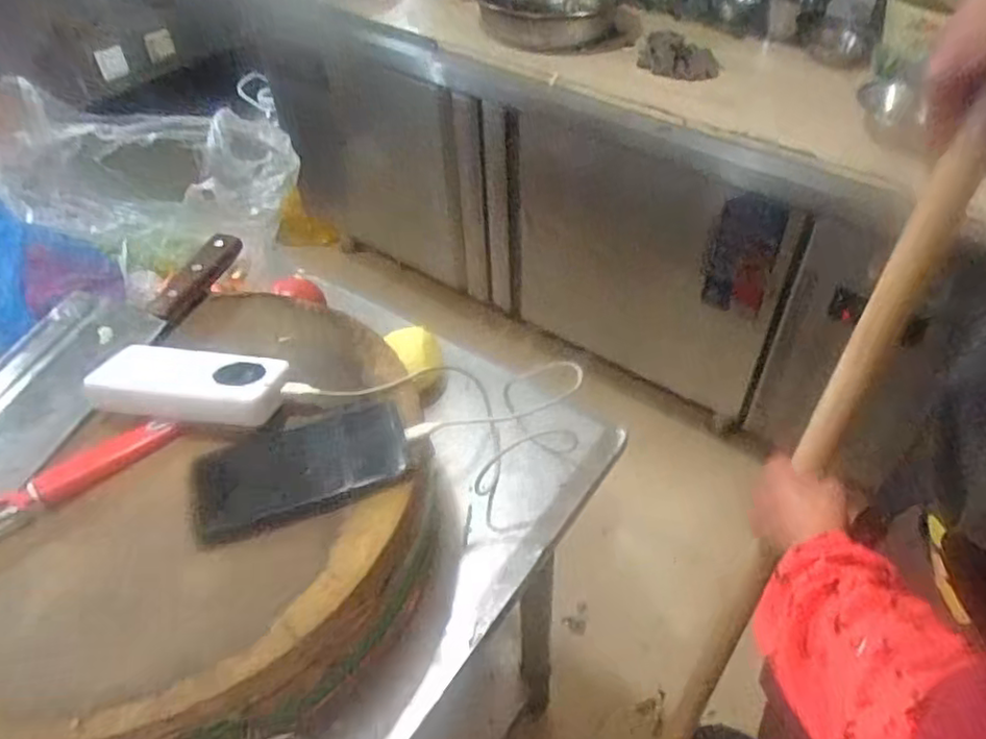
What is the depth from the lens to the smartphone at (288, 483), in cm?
53.3
